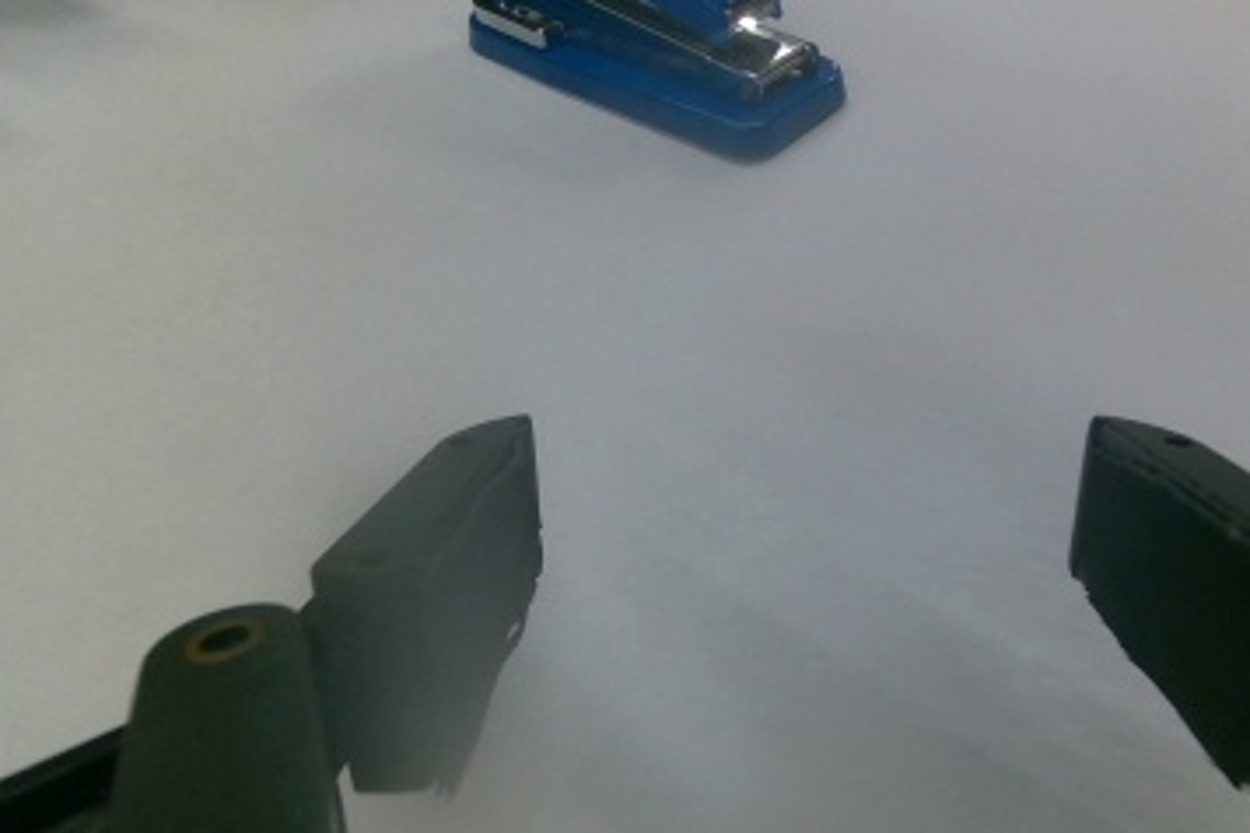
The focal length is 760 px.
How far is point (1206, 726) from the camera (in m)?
0.072
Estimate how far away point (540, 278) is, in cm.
18.7
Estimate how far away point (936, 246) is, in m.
0.188
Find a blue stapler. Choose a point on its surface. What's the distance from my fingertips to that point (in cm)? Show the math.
Where the fingertips would meet: pixel (797, 456), depth ≈ 11.2 cm
Blue stapler: pixel (681, 57), depth ≈ 22.0 cm
Ahead = object depth − fingertip depth = 22.0 − 11.2 = 10.8 cm
Right of the fingertips ≈ -2.5 cm
Down from the fingertips ≈ -10.9 cm
Distance = √(ahead² + right² + down²) = √(10.8² + (-2.5)² + (-10.9)²) = 15.5 cm
